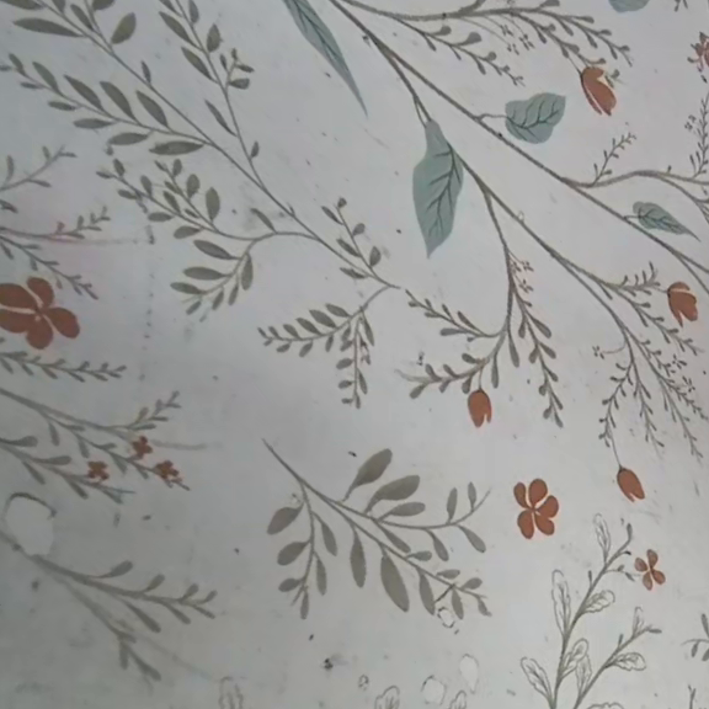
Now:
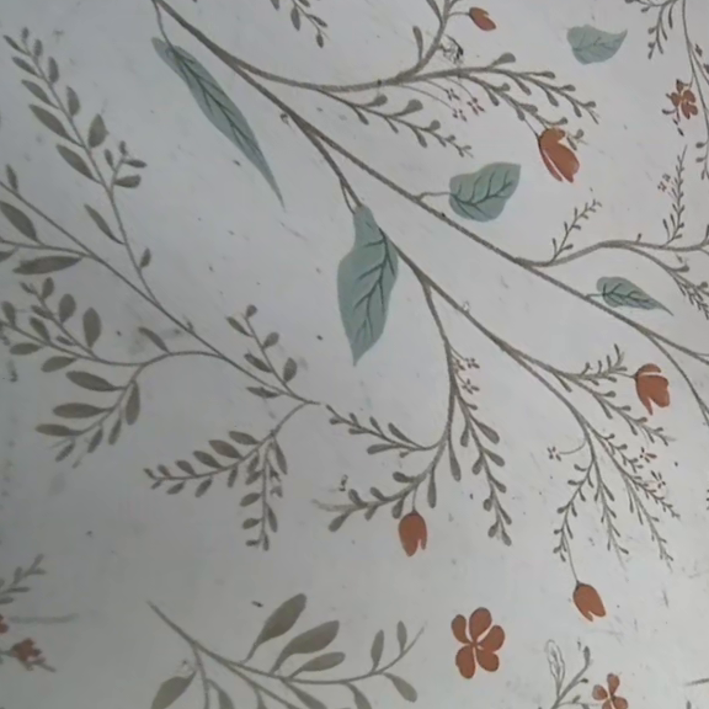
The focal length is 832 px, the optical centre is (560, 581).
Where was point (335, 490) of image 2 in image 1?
[414, 363]
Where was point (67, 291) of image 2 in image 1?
[192, 171]
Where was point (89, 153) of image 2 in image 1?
[207, 56]
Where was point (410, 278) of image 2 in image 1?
[473, 187]
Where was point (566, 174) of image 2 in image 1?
[605, 107]
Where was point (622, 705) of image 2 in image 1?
[660, 578]
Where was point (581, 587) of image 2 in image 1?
[623, 471]
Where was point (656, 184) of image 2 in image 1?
[683, 123]
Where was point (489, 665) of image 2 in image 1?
[545, 529]
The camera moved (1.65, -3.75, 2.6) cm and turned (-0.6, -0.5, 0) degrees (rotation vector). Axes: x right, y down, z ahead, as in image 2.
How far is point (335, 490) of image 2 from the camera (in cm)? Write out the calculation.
Same point in image 1: (414, 363)
Lens distortion: small, but non-square pixels can throw off triangulation
Depth ≈ 20.1 cm
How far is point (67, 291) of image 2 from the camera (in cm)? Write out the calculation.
Same point in image 1: (192, 171)
Lens distortion: small, but non-square pixels can throw off triangulation
Depth ≈ 17.4 cm
